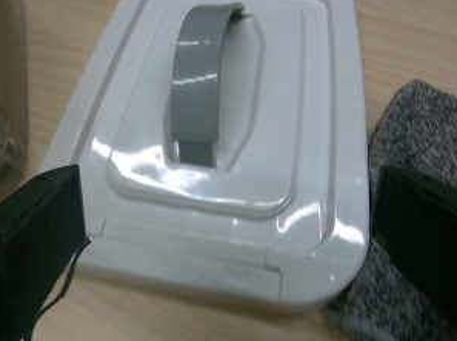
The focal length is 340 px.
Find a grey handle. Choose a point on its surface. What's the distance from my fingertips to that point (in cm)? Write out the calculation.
Where the fingertips would meet: at (224, 176), depth ≈ 11.2 cm
Grey handle: at (202, 80), depth ≈ 16.3 cm
Ahead = object depth - fingertip depth = 16.3 - 11.2 = 5.1 cm
Right of the fingertips ≈ -0.7 cm
Down from the fingertips ≈ -4.3 cm
Straight-line distance = √(ahead² + right² + down²) = √(5.1² + (-0.7)² + (-4.3)²) = 6.7 cm
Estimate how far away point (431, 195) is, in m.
0.074
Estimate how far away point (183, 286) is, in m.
0.150
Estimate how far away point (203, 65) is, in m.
0.164
